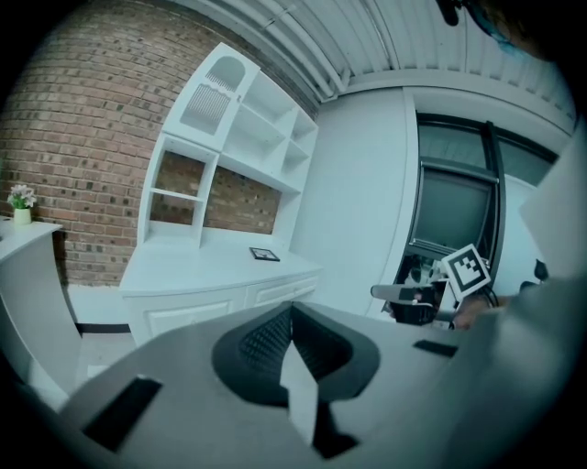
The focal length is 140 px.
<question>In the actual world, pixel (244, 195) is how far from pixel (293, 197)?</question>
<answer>Approx. 16.4 inches.</answer>
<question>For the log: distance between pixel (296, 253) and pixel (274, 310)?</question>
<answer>Approx. 53.0 inches.</answer>
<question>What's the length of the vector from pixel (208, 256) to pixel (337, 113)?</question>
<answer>Approx. 75.2 inches.</answer>
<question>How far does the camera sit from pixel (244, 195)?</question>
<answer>Approx. 42.7 inches.</answer>
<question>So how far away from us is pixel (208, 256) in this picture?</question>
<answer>Approx. 23.0 inches.</answer>
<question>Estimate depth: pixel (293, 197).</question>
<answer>Approx. 46.0 inches.</answer>
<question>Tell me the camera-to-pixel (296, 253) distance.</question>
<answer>Approx. 56.3 inches.</answer>
